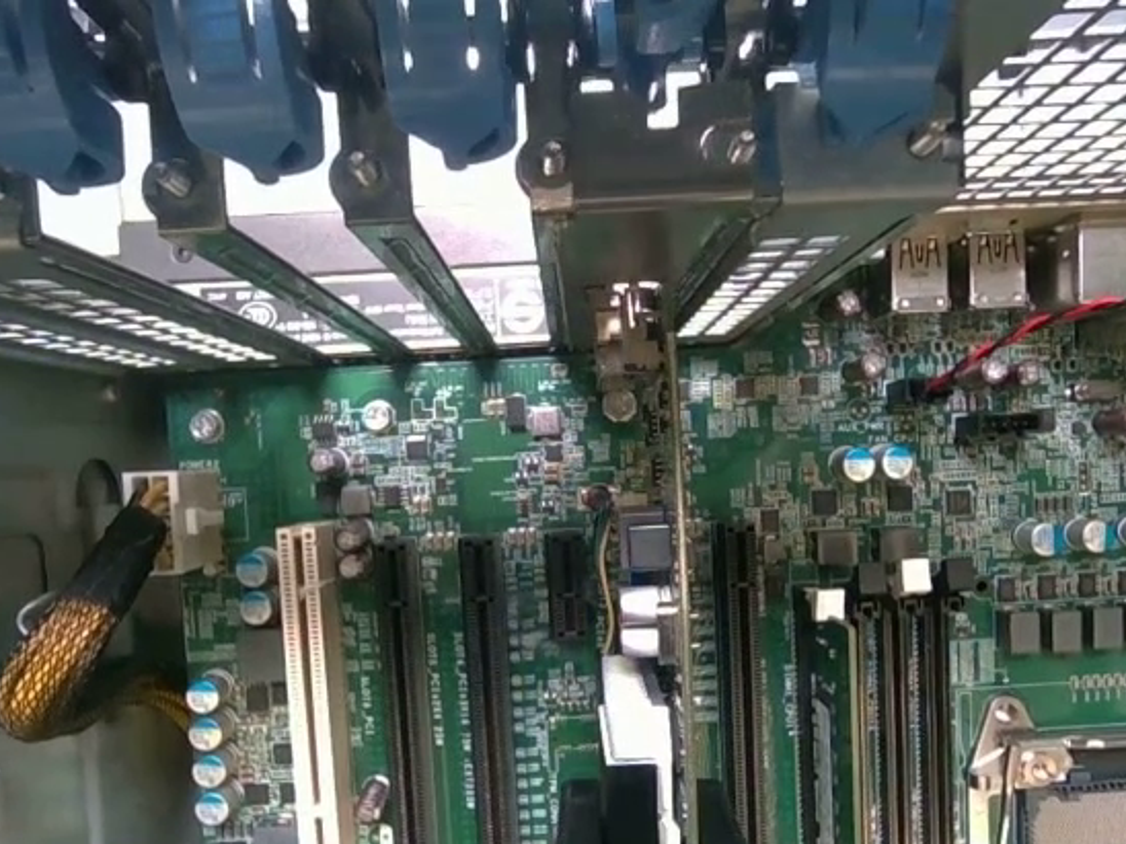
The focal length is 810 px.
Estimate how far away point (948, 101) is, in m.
0.09
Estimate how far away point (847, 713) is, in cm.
19.7
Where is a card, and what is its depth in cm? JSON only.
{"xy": [637, 678], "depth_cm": 15.1}
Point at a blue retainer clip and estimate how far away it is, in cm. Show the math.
Location: (451, 85)
Edges: (387, 89), (514, 72)
Size in pixels = sqrt((514 - 387)^2 + (89 - 72)^2) = 128 px
Actual size ≈ 1.2 cm
Distance from the camera = focal length * actual size / size in pixels = 810 * 1.2 / 128 = 7.6 cm
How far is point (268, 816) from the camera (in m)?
0.20
